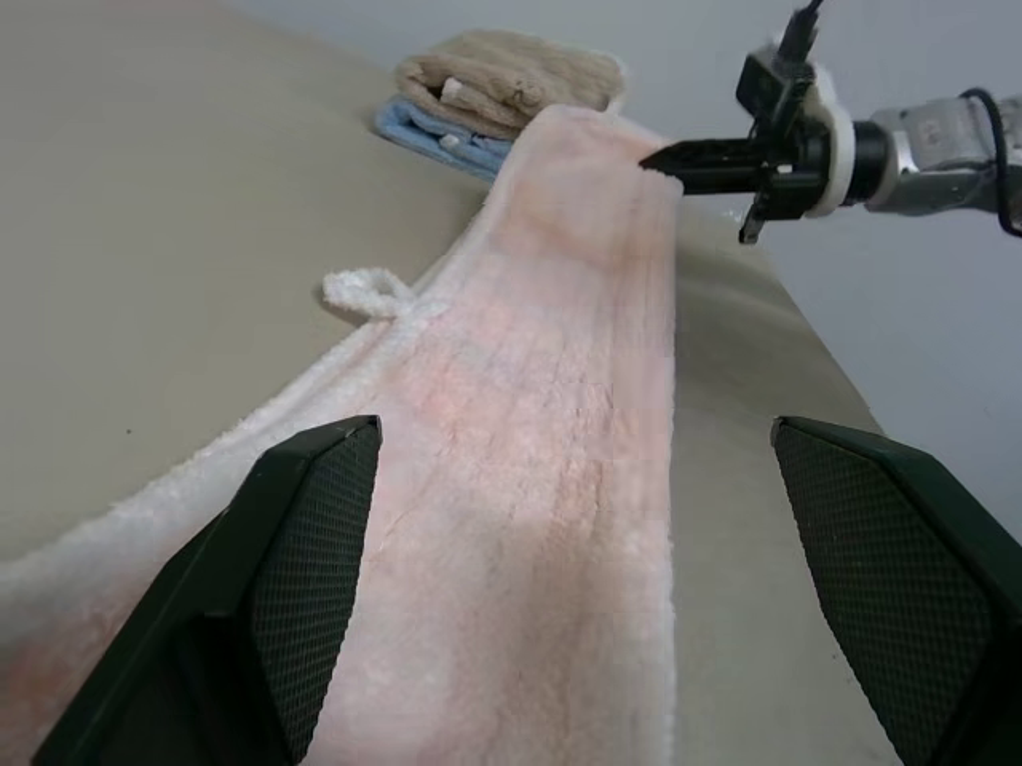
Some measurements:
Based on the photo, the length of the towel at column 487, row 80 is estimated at 15.2 centimetres.
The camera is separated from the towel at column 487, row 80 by 41.2 centimetres.
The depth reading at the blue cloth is 44.1 centimetres.
